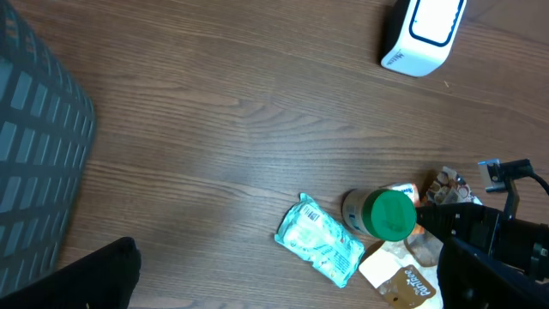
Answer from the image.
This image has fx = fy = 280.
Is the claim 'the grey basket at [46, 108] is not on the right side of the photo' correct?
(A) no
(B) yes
(B)

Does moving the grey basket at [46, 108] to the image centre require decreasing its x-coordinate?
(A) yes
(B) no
(B)

